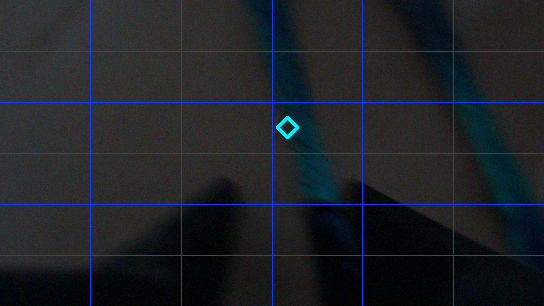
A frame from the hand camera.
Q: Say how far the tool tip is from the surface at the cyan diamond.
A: about 2 cm
